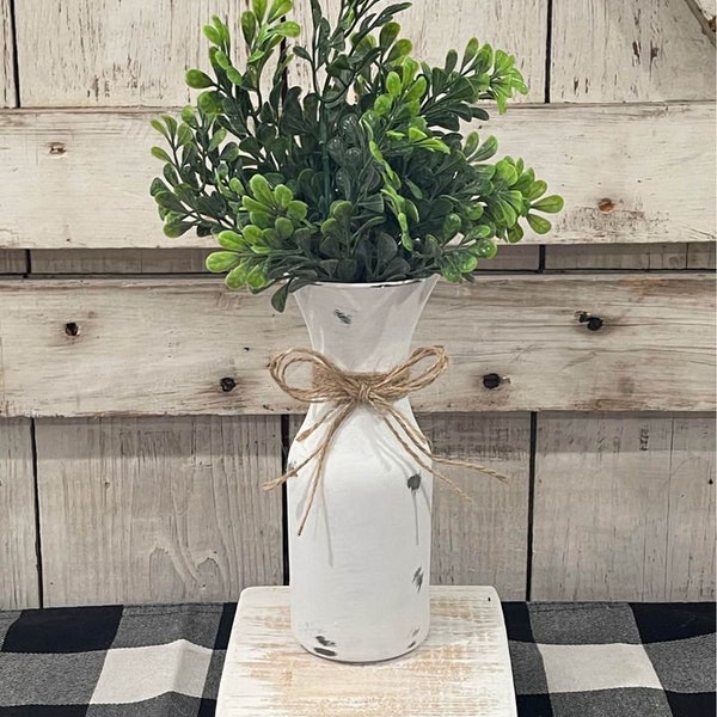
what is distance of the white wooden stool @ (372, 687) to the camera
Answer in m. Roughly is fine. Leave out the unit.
1.00
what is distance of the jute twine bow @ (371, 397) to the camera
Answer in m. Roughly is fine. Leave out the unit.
0.98
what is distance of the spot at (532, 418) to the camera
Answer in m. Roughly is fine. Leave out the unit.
1.23
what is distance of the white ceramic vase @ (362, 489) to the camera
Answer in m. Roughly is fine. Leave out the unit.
0.98
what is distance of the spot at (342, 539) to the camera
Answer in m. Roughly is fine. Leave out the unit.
0.99
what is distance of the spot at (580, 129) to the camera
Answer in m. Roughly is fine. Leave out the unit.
1.16
